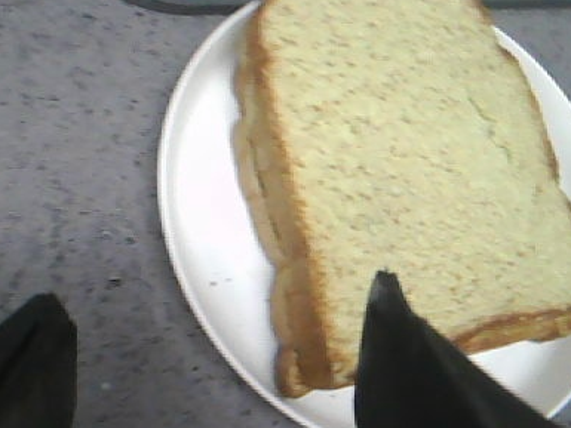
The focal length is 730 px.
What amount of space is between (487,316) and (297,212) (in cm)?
7.1

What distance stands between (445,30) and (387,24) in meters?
0.024

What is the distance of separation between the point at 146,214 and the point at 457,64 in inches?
4.95

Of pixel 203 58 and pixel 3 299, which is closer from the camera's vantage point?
pixel 3 299

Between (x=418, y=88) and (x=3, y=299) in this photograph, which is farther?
(x=418, y=88)

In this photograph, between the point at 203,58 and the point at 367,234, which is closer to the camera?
the point at 367,234

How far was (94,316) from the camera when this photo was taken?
0.234 meters

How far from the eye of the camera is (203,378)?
9.45 inches

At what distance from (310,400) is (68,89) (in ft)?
0.449

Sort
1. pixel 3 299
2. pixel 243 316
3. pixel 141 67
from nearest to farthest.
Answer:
1. pixel 3 299
2. pixel 243 316
3. pixel 141 67

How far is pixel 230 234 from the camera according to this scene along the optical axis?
0.840 ft

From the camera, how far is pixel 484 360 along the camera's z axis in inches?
10.76

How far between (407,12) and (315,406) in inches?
5.69

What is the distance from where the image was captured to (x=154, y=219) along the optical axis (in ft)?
0.824

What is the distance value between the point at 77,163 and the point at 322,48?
9.4 cm

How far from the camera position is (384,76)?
25.6cm

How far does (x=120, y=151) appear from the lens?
0.836ft

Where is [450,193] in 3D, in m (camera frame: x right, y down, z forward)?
(0.056, -0.007, 0.251)

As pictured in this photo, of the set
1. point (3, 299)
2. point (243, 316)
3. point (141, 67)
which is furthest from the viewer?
point (141, 67)

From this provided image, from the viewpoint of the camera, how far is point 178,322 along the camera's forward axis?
9.57 inches

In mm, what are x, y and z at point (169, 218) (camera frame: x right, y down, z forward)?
(-37, 1, 232)

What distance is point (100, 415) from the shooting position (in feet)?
0.739

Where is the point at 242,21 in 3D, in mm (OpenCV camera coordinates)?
(-16, -71, 266)
